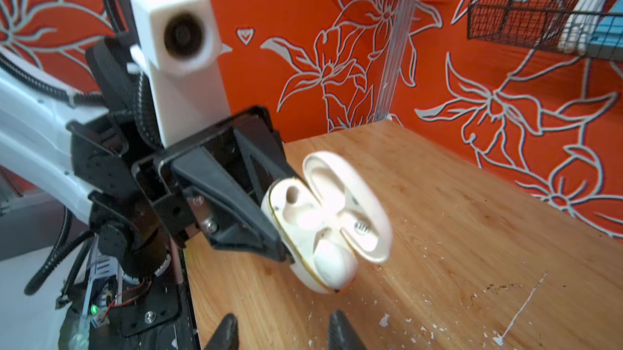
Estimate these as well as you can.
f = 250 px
**Is the x-value of the lid larger than that of the long scratch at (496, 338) in the image?**
No.

**Suppose the picture is rotated 360 degrees. Which side of the gripper would the long scratch then be on, right or left?**
Right.

**When painting this scene from back to front, would the lid be painted before the long scratch?**
No.

**Cropping slivers off the image's lower edge, which object is lost sooner, the lid or the long scratch?**
The long scratch.

**Towing the lid and the long scratch away from the lens together, is the long scratch the trailing one?**
No.

